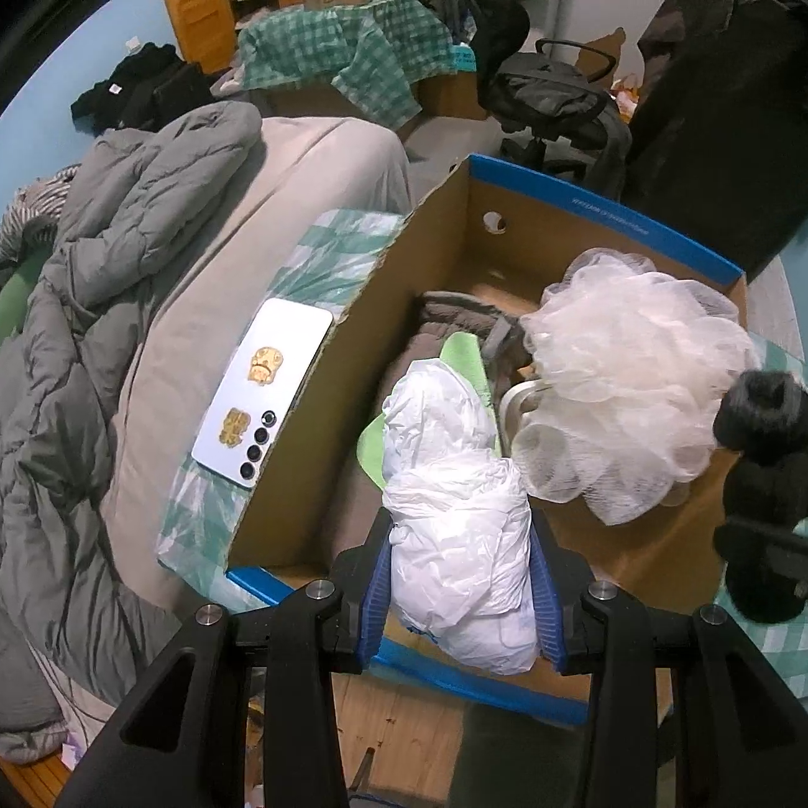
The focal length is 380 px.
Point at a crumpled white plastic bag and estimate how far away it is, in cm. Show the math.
Pixel: (461, 516)
Edges: (393, 521), (531, 513)
Size in pixels = √((531 − 393)² + (521 − 513)²) = 138 px
Real size ≈ 3.8 cm
Distance from the camera = focal length × real size / size in pixels = 380 × 3.8 / 138 = 10.5 cm
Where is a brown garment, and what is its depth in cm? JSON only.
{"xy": [449, 311], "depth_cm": 24.9}
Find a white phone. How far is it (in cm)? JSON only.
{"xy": [262, 398], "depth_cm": 28.1}
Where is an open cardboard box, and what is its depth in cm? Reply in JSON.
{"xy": [436, 243], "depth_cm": 25.7}
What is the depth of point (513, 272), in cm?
32.0
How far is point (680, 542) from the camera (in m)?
0.204
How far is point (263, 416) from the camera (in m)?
0.277
